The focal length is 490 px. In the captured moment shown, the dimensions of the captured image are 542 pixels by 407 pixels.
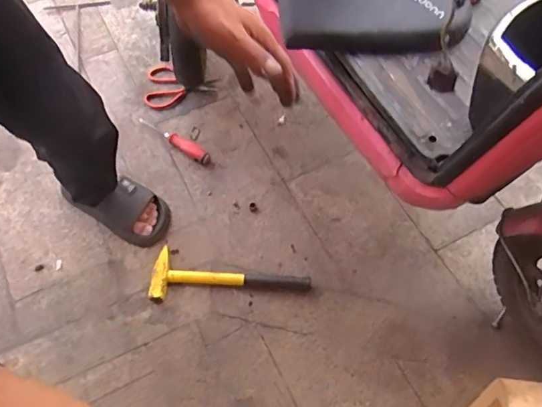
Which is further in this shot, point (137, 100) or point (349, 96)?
point (137, 100)

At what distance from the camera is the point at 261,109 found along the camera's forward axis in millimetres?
1187

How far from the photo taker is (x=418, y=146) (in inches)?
28.18

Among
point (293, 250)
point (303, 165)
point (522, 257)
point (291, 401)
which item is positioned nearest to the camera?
point (522, 257)

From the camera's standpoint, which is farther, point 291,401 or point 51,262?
point 51,262

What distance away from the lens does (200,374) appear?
89.3 centimetres

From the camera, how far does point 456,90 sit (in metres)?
0.773

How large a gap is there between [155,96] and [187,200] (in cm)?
30.2

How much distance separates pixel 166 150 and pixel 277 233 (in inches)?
13.01

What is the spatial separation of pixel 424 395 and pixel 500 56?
0.606 meters

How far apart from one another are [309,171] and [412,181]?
15.07 inches

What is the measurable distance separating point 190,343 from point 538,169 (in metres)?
0.864

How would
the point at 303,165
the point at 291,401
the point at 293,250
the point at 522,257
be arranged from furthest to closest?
the point at 303,165 > the point at 293,250 > the point at 291,401 > the point at 522,257

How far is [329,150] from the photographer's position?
1135 millimetres

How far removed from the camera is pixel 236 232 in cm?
102.8

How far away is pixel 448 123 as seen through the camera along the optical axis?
728mm

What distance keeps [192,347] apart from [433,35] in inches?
27.03

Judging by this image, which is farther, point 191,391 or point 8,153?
point 8,153

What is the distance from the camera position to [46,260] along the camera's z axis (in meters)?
1.016

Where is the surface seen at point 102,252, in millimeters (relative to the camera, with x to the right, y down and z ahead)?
(-342, 99, 1021)

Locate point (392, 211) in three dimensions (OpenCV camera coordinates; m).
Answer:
(0.262, 0.018, 1.043)

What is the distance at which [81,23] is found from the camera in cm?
131.8

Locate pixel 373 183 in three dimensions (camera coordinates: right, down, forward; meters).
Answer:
(0.227, -0.043, 1.066)
